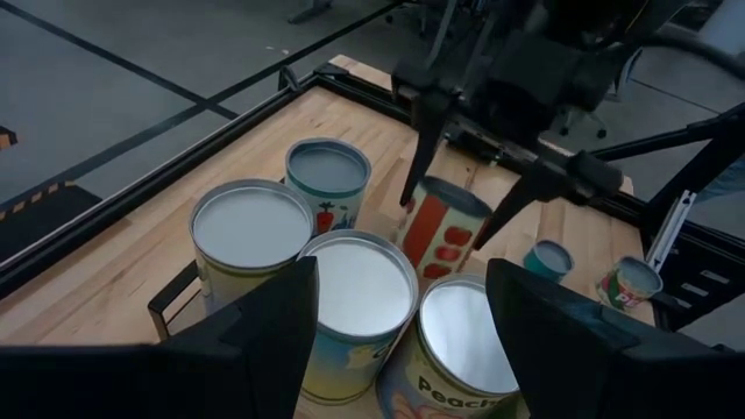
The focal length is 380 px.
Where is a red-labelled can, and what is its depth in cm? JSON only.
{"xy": [440, 233], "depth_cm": 27.9}
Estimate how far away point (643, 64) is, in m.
3.808
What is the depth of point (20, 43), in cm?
226.0
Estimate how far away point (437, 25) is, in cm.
373.1
